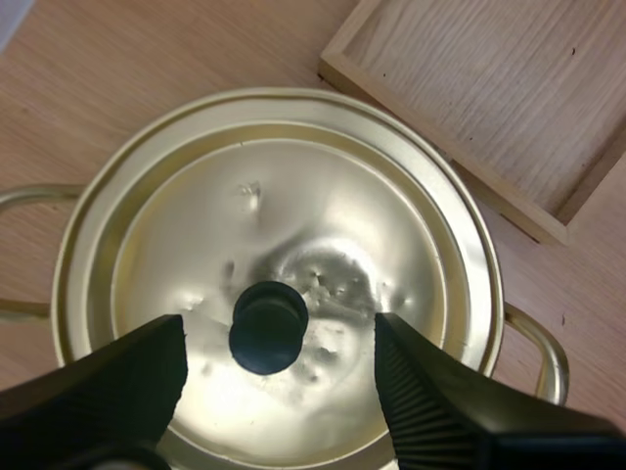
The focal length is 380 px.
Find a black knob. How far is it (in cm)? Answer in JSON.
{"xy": [269, 327], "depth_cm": 11.6}
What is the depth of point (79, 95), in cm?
20.7
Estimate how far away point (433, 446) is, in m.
0.074
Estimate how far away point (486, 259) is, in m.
0.142
